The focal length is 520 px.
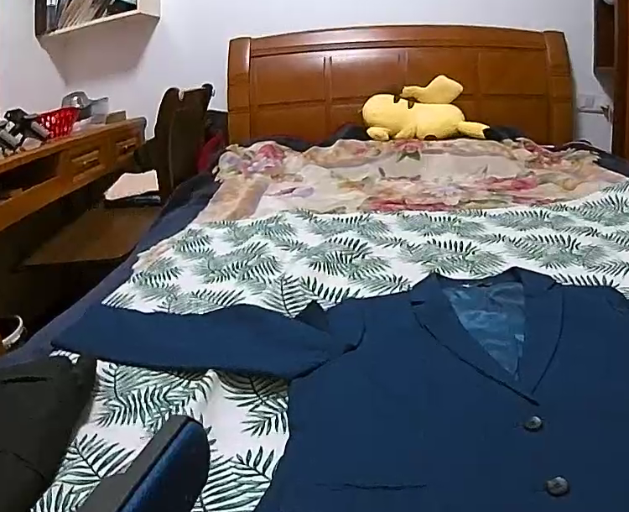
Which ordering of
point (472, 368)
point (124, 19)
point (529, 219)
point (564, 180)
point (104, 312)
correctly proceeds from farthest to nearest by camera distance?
point (124, 19) → point (564, 180) → point (529, 219) → point (104, 312) → point (472, 368)

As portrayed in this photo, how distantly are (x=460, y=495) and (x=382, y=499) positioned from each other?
5.8 cm

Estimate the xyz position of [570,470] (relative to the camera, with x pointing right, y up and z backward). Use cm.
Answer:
(19.2, -16.7, -33.9)

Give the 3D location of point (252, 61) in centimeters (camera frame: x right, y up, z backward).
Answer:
(-26.4, 75.1, -192.2)

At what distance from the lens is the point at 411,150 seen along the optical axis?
5.462ft

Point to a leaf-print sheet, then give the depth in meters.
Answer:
[436, 251], 0.884 meters

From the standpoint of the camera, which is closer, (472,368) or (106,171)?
(472,368)

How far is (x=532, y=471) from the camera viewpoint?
1.141ft

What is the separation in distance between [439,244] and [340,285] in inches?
9.26

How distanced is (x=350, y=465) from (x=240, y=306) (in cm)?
34.5

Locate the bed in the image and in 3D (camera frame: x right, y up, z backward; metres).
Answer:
(604,251), at (0.500, 0.012, -0.799)

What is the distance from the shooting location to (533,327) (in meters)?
0.576

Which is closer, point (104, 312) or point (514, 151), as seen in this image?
point (104, 312)

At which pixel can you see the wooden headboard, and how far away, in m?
(395, 67), 1.853 m

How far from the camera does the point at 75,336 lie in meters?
0.680

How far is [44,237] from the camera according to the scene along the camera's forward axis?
1.505m

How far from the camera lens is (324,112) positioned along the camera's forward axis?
6.219 feet

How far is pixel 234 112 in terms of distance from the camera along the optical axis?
6.401ft

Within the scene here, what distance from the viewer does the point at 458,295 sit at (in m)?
0.690

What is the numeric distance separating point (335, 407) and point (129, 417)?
22.2cm
